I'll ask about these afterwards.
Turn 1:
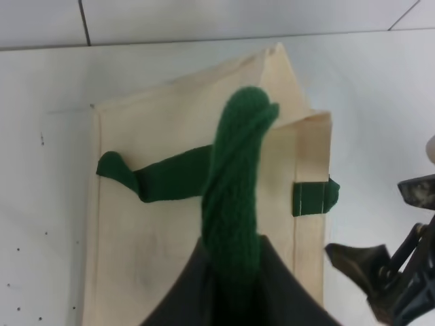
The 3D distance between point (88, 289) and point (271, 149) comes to 22.8 cm.
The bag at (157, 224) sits 41.2 cm from the camera.
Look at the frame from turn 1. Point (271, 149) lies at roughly 42.7 cm from the camera.
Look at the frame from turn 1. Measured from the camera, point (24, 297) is 39.7 cm away.
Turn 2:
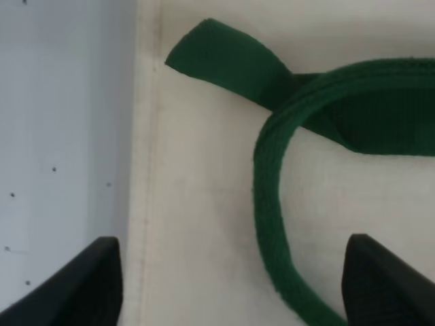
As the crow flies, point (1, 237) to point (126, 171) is 8.9 cm.
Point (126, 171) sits 24.5 cm from the camera.
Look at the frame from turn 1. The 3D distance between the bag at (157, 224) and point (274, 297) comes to 33.5 cm.
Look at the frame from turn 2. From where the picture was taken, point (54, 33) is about 22.9 cm away.
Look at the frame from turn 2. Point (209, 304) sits 24.4 cm from the camera.
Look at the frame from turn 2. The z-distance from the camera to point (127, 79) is 23.3 cm.
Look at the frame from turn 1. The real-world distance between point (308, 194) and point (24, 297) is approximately 29.8 cm.
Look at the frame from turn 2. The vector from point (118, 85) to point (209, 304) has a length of 13.7 cm.
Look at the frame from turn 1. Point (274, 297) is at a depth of 8.7 cm.
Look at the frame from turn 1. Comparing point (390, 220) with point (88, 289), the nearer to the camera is point (88, 289).
